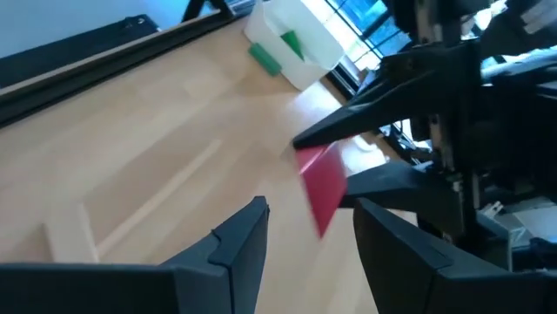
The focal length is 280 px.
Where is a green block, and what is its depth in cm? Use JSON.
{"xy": [258, 52], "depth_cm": 57.0}
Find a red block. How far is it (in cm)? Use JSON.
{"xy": [319, 160], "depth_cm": 13.6}
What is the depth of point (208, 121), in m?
0.434
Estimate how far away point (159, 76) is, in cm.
41.7
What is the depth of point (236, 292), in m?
0.066
